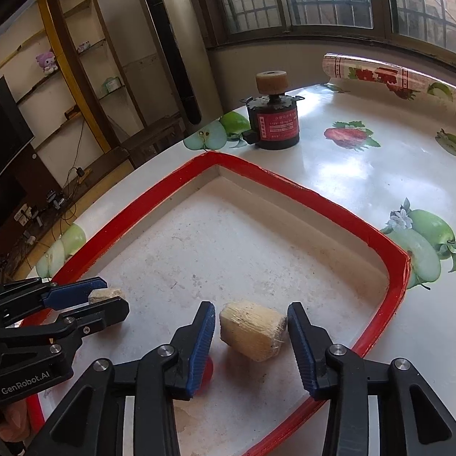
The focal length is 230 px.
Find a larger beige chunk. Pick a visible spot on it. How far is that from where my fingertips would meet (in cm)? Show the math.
Where the fingertips would meet: at (251, 311), depth ~ 12.9 cm
Larger beige chunk: at (252, 329), depth ~ 10.2 cm
Ahead = object depth - fingertip depth = 10.2 - 12.9 = -2.7 cm
Right of the fingertips ~ 0.1 cm
Down from the fingertips ~ 0.1 cm
Straight-line distance = sqrt(ahead**2 + right**2 + down**2) = sqrt((-2.7)**2 + 0.1**2 + 0.1**2) = 2.7 cm
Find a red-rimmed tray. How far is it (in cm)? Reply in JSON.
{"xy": [262, 182], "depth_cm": 18.3}
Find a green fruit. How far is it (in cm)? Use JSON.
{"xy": [425, 261], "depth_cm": 13.3}
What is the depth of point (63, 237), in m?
0.206
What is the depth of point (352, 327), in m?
0.120
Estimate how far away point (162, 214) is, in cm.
20.9
